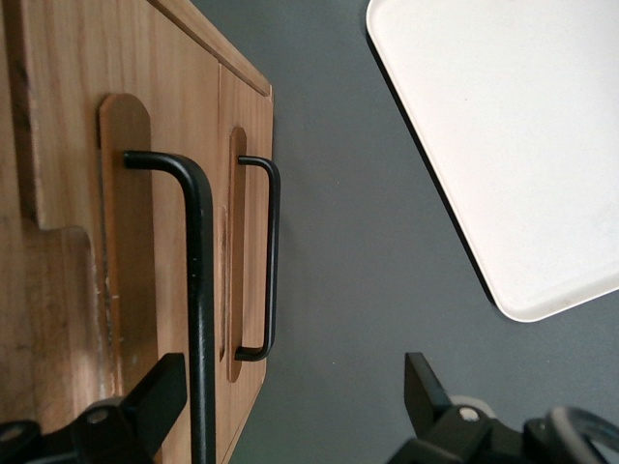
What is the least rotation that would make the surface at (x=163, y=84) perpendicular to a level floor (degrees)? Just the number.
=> 2
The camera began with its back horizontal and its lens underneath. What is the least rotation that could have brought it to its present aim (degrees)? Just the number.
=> 13
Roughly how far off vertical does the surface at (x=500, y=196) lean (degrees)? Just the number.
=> 89
